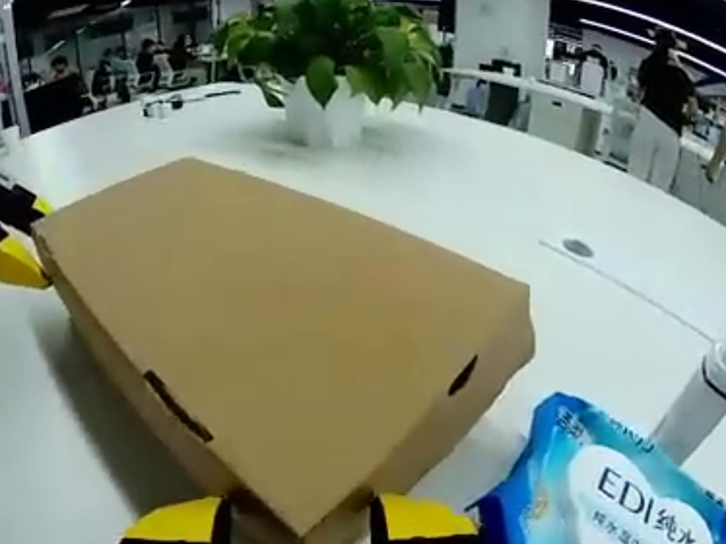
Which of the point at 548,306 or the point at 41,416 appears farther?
the point at 548,306

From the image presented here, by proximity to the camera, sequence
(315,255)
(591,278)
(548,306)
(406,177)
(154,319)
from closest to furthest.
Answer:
(154,319)
(315,255)
(548,306)
(591,278)
(406,177)

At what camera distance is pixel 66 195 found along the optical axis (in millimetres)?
515

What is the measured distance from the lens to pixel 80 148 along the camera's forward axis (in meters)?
0.78

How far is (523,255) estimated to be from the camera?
0.41 metres

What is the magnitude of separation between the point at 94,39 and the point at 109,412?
6950mm

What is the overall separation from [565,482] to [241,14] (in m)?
0.74

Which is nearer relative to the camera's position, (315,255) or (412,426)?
(412,426)

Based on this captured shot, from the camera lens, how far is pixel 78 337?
25.7 centimetres

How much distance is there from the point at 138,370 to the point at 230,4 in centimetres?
712.1

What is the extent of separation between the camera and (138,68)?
502.3cm

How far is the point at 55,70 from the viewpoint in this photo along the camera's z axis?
4004 millimetres

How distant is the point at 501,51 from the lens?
4664mm

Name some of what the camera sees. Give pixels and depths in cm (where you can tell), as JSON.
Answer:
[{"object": "box", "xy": [278, 348], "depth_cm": 13.8}, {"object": "pump bottle", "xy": [709, 383]}]

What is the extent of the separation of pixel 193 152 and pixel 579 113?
9.288 ft

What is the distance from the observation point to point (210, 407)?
11.4cm

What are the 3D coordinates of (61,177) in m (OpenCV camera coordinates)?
(-0.548, -0.197, 0.598)

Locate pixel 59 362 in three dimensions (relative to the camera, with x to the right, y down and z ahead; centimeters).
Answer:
(-22.0, 6.1, 23.4)
